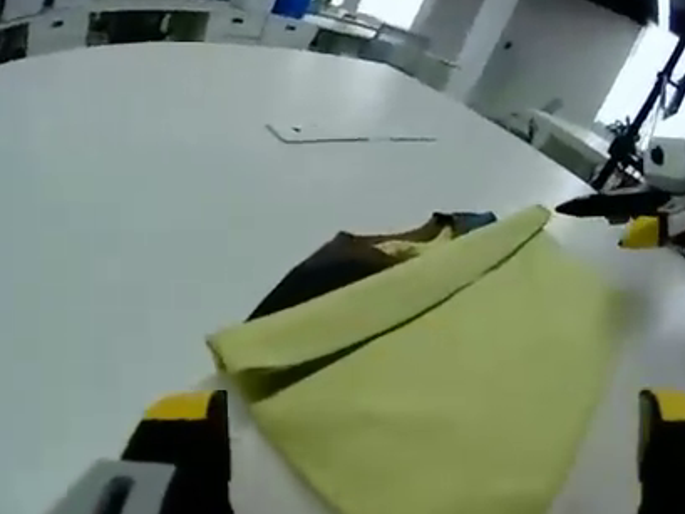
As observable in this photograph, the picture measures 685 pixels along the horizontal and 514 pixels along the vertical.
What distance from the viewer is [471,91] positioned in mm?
4050

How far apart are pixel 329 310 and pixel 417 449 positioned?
0.091m

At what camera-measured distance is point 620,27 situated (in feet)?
9.253

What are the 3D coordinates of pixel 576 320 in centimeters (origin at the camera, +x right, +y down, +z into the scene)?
(20.8, 6.0, 26.6)

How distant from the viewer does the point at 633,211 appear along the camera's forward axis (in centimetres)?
30.6

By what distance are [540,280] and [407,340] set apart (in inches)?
7.02

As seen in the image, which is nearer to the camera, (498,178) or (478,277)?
(478,277)

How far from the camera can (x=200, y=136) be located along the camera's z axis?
349 millimetres

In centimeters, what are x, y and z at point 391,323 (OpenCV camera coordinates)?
(2.9, 4.1, 21.1)

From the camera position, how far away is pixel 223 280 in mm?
214

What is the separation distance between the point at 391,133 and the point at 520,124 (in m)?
2.917

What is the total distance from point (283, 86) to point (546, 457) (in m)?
0.629

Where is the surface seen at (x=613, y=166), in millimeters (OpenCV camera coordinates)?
(805, -283, 820)

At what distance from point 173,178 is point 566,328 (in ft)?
1.190

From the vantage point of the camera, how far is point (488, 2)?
315.9cm

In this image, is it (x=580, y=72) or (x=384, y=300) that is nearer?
(x=384, y=300)

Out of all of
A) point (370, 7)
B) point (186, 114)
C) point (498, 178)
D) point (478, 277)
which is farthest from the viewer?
point (370, 7)

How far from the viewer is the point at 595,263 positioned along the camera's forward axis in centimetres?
38.4

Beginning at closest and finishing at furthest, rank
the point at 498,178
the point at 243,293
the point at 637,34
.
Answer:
1. the point at 243,293
2. the point at 498,178
3. the point at 637,34

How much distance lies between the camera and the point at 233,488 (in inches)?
4.85

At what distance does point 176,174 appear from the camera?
28.5 cm

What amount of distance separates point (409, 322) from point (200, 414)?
6.10 inches
